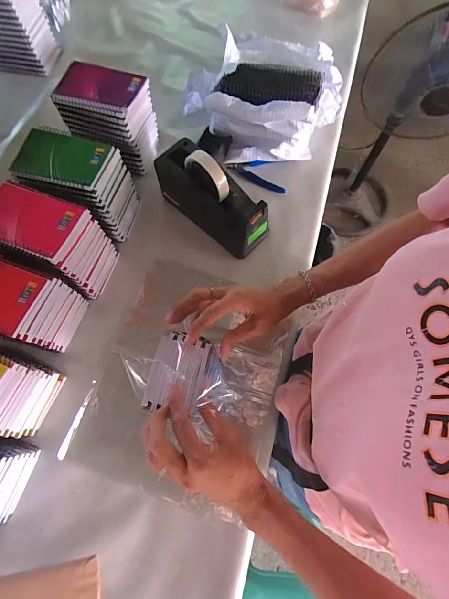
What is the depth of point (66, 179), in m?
0.484
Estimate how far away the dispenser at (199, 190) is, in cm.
52.6
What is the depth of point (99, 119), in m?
0.525
